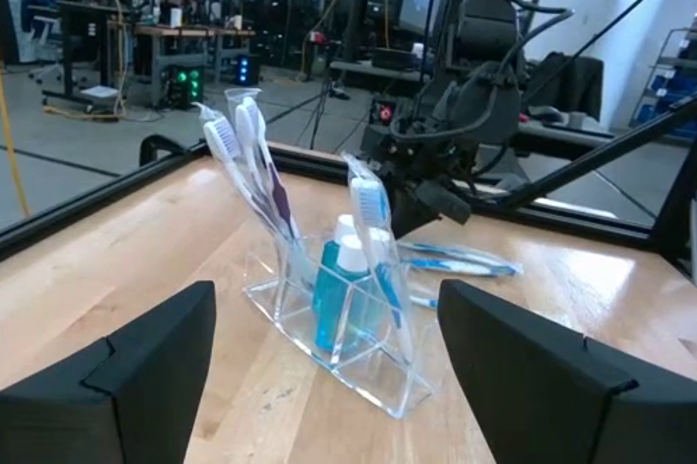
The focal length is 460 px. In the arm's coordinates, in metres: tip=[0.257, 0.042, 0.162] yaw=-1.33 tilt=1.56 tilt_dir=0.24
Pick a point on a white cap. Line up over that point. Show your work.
White cap: pixel (352, 260)
Spot straight below the gripper: below the picture
Error right in the picture: about 0.051 m
Error up in the picture: about 0.209 m
Picture right, in the arm's axes = (cos(yaw), sin(yaw)) = (cos(-1.33), sin(-1.33)) = (0.238, -0.971)
Picture up, in the arm's axes = (-sin(yaw), cos(yaw)) = (0.971, 0.238)
Move = error right * picture right + error up * picture up = 0.051 * (0.238, -0.971) + 0.209 * (0.971, 0.238) = (0.215, 0.000) m
Target = tip + move = (0.257, 0.042) + (0.215, 0.000) = (0.472, 0.042) m
Length of the move = sqrt(0.215^2 + 0.000^2) = 0.215 m
Lined up to begin with (within 0.02 m)? 0.215 >= 0.02, so no
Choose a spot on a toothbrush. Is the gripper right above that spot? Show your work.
Toothbrush: pixel (368, 191)
Spot straight below the gripper: below the picture
Error right in the picture: about 0.044 m
Error up in the picture: about 0.170 m
Picture right, in the arm's axes = (cos(yaw), sin(yaw)) = (cos(-1.33), sin(-1.33)) = (0.238, -0.971)
Picture up, in the arm's axes = (-sin(yaw), cos(yaw)) = (0.971, 0.238)
Move = error right * picture right + error up * picture up = 0.044 * (0.238, -0.971) + 0.170 * (0.971, 0.238) = (0.176, -0.002) m
Target = tip + move = (0.257, 0.042) + (0.176, -0.002) = (0.433, 0.040) m
Length of the move = sqrt(0.176^2 + (-0.002)^2) = 0.176 m
Lined up (within 0.02 m)? 0.176 >= 0.02, so no
